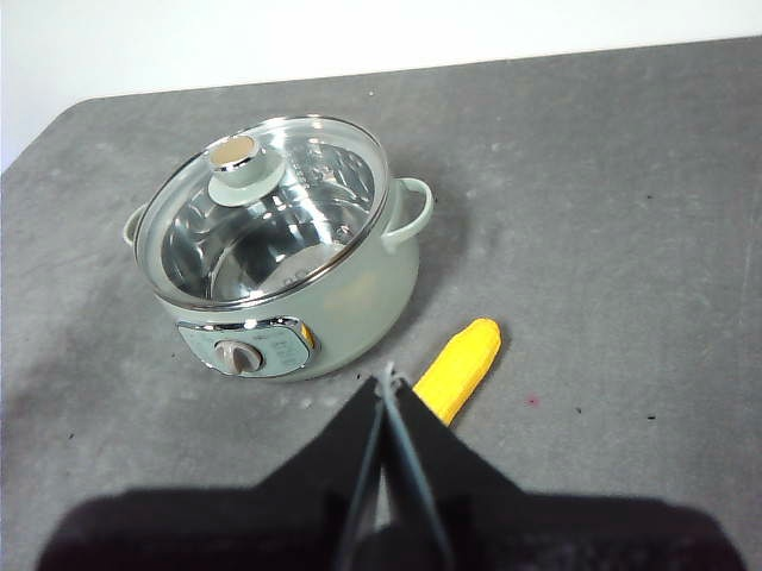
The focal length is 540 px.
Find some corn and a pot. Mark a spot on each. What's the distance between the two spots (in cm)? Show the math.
Corn: pixel (458, 368), depth ≈ 44.3 cm
Pot: pixel (358, 303), depth ≈ 45.0 cm
Offset in the image plane ≈ 9.9 cm
Depth offset = 45.0 - 44.3 = 0.7 cm
Straight-line distance = √(offset in the image plane² + depth offset²) = √(9.9² + 0.7²) = 9.9 cm
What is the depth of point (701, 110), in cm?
61.4
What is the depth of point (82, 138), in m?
0.92
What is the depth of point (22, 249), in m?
0.75
